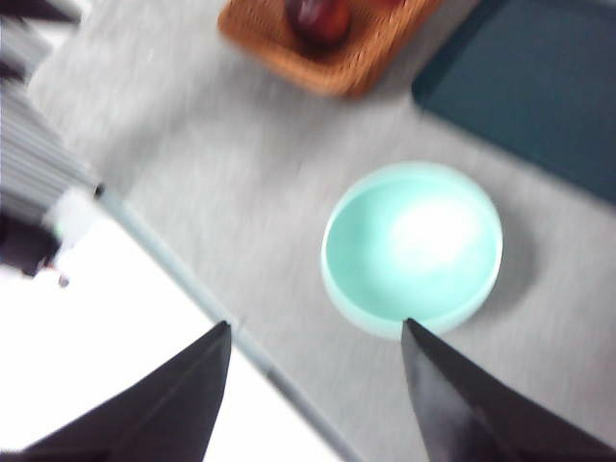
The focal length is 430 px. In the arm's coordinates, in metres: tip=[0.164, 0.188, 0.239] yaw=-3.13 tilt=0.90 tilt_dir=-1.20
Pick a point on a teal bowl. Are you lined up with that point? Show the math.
Teal bowl: at (411, 249)
Where the gripper would land if lowered vertically: (439, 398)
Error right in the image ≈ -0.009 m
Error up in the image ≈ 0.111 m
Image right, in the arm's axes = (cos(yaw), sin(yaw)) = (cos(-3.13), sin(-3.13)) = (-1.000, -0.012)
Image up, in the arm's axes = (-sin(yaw), cos(yaw)) = (0.012, -1.000)
Move = error right × image right + error up × image up = -0.009 × (-1.000, -0.012) + 0.111 × (0.012, -1.000) = (0.010, -0.111) m
Goal = tip + move = (0.164, 0.188) + (0.010, -0.111) = (0.174, 0.077) m
Distance to move = √(0.010² + (-0.111)²) = 0.111 m
Lined up (within 0.02 m)? 0.111 ≥ 0.02, so no
